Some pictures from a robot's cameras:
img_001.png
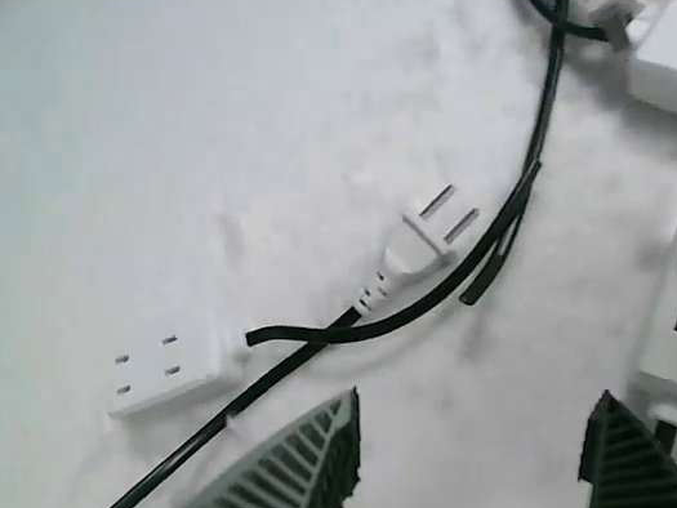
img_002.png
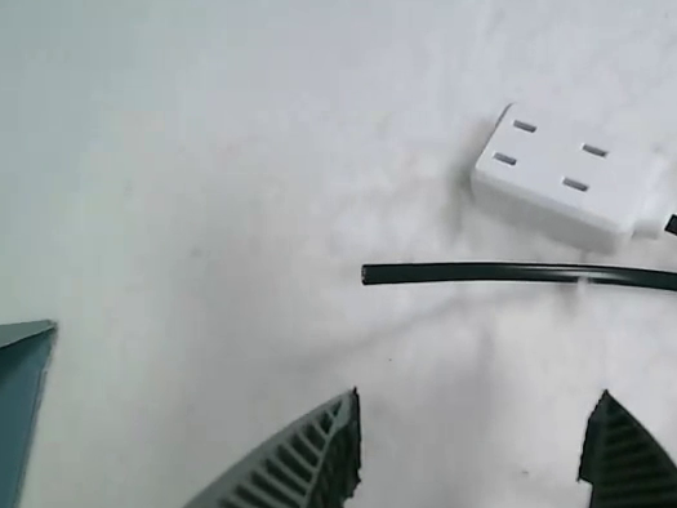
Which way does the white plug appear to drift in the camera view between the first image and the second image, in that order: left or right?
right
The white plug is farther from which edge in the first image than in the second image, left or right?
right
